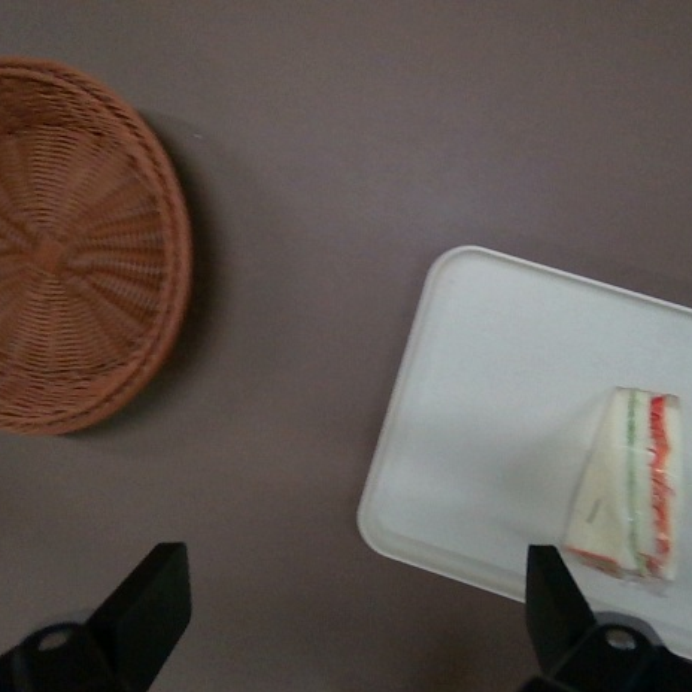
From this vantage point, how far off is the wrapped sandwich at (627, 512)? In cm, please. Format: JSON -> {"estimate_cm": 39.6}
